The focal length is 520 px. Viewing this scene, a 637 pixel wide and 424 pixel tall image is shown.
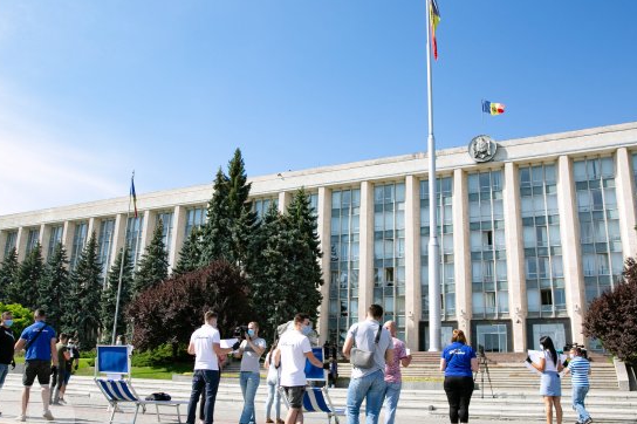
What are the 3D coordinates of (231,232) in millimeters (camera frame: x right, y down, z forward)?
(-7544, 1798, 44849)

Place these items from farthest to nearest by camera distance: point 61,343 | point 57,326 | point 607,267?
point 57,326 → point 607,267 → point 61,343

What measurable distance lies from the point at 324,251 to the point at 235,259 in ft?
43.5

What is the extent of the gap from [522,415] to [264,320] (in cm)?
2989

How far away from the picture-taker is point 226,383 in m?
24.8

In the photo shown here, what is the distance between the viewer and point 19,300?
6023 centimetres

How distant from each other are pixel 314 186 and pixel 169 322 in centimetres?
2544

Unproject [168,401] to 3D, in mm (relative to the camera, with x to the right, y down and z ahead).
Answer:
(-2978, 3742, 10103)

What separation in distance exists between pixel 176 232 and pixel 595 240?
45562 mm

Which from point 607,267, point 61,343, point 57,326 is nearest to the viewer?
point 61,343

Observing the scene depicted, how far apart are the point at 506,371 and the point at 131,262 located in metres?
44.2

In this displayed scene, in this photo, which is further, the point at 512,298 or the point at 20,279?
the point at 20,279

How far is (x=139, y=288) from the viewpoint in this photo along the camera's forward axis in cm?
5062

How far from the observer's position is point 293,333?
776 centimetres

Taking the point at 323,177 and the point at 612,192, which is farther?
the point at 323,177

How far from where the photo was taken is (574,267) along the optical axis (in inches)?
1781

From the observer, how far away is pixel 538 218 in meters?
48.9

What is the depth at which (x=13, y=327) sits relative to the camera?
156ft

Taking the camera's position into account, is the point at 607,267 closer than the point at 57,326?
Yes

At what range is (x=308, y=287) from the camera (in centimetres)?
4399

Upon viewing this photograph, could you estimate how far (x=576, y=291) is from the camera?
4452 centimetres

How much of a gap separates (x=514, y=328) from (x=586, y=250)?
938cm

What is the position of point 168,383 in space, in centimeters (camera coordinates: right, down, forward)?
(-742, 845, 2520)
